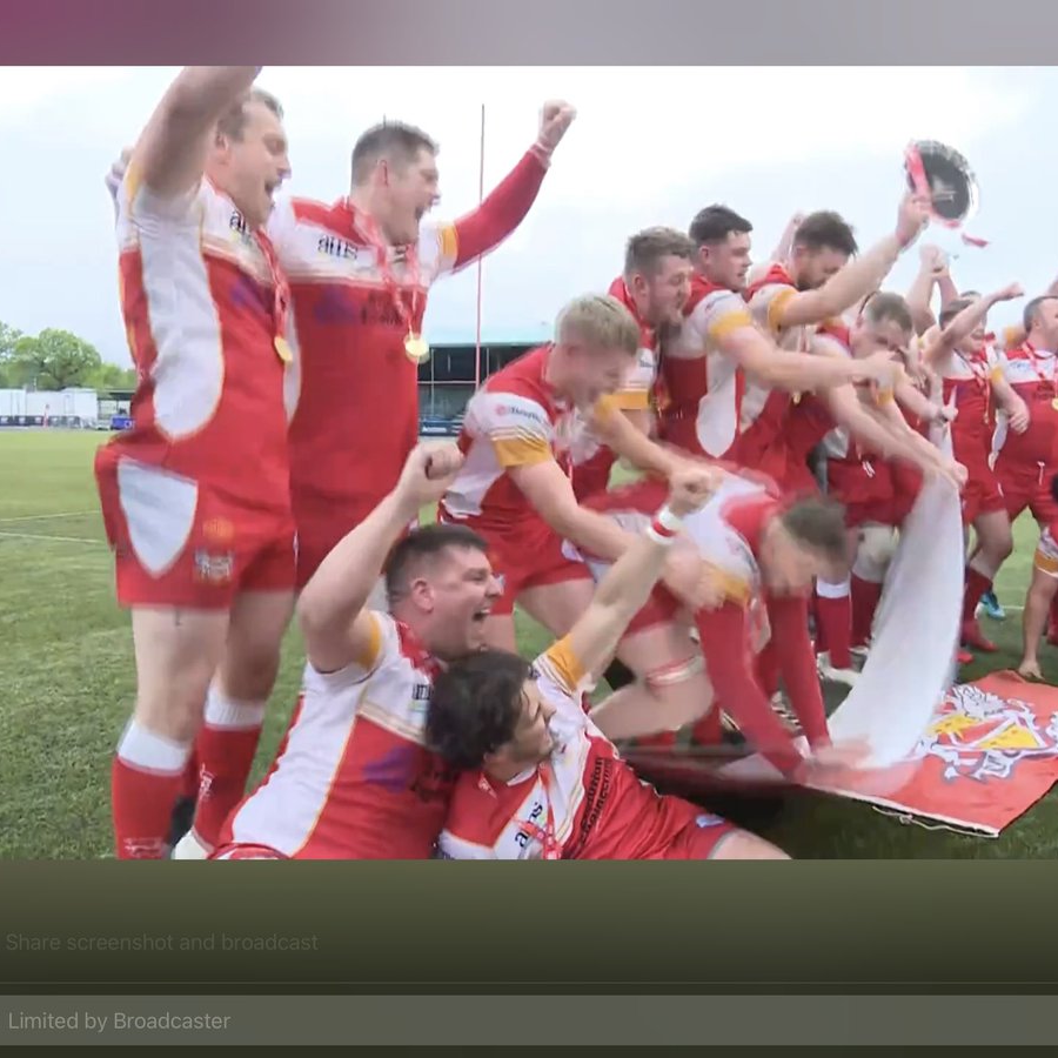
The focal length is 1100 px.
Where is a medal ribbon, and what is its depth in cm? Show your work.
Position in the image: (548, 819)
Opposite edges: (542, 764), (544, 858)
Apparent size = √((544 − 542)² + (858 − 764)²) = 94 px
Actual size ≈ 21.3 cm
Depth = focal length × actual size ÷ apparent size = 1100 × 21.3 ÷ 94 = 249.3 cm
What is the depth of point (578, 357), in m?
2.498
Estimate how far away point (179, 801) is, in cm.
248.2
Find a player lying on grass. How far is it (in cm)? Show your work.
Position in the image: (372, 684)
Opposite edges: (315, 856), (450, 444)
Apparent size = √((450 − 315)² + (856 − 444)²) = 434 px
Actual size ≈ 94.9 cm
Depth = focal length × actual size ÷ apparent size = 1100 × 94.9 ÷ 434 = 240.5 cm
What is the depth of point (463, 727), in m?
2.391
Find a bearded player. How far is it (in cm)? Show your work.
Position in the image: (196, 433)
Opposite edges: (156, 856), (219, 72)
Apparent size = √((219 − 156)² + (856 − 72)²) = 787 px
Actual size ≈ 165.3 cm
Depth = focal length × actual size ÷ apparent size = 1100 × 165.3 ÷ 787 = 231.0 cm
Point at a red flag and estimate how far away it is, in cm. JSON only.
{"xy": [961, 752], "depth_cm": 323.5}
